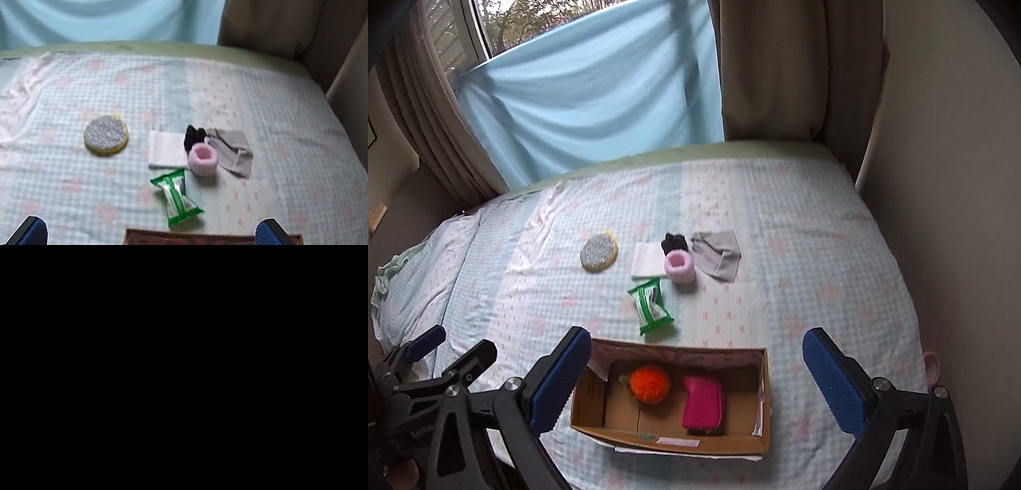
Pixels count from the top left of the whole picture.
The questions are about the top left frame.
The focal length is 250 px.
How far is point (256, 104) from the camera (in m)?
0.673
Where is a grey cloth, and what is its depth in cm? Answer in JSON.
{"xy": [233, 153], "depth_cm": 57.2}
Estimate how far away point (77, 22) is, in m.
0.954
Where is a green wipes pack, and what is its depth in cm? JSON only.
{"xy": [177, 198], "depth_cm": 46.3}
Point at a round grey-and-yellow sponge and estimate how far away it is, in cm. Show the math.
Pixel: (106, 135)
Opposite edges: (84, 144), (127, 127)
Size in pixels = √((127 − 84)² + (144 − 127)²) = 46 px
Actual size ≈ 10.7 cm
Distance from the camera = focal length × actual size ÷ size in pixels = 250 × 10.7 ÷ 46 = 58.2 cm
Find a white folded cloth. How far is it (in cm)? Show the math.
Pixel: (166, 149)
Opposite edges: (149, 148), (184, 150)
Size in pixels = √((184 − 149)² + (150 − 148)²) = 35 px
Actual size ≈ 8.1 cm
Distance from the camera = focal length × actual size ÷ size in pixels = 250 × 8.1 ÷ 35 = 57.9 cm
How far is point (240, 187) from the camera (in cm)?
52.2
